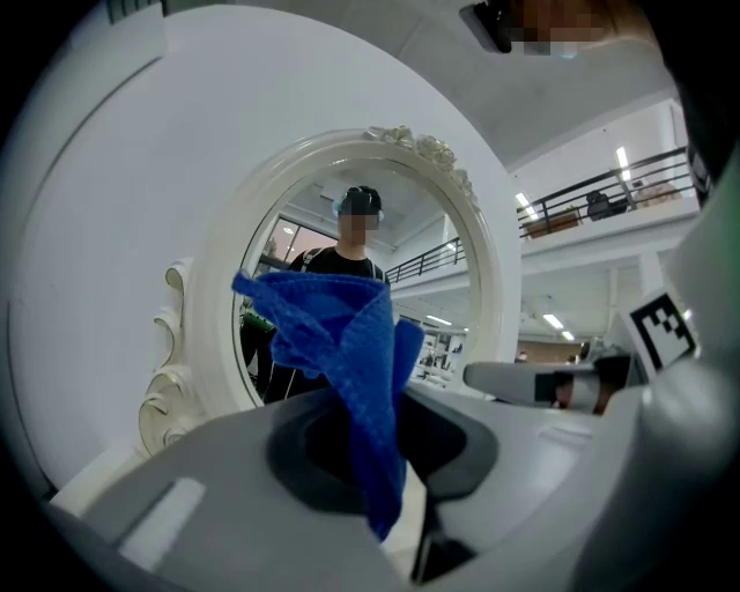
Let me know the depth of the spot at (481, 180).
Approximately 18.6 in
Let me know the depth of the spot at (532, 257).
Approximately 77.5 in
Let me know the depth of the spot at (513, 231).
Approximately 21.4 in
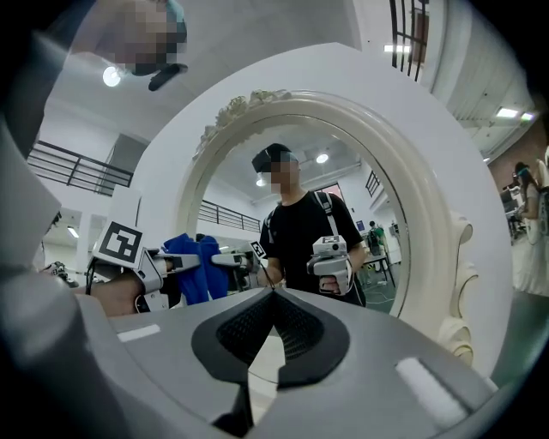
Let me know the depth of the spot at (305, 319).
Approximately 2.6 in
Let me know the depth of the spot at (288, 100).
Approximately 8.0 in
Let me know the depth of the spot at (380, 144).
Approximately 5.0 in
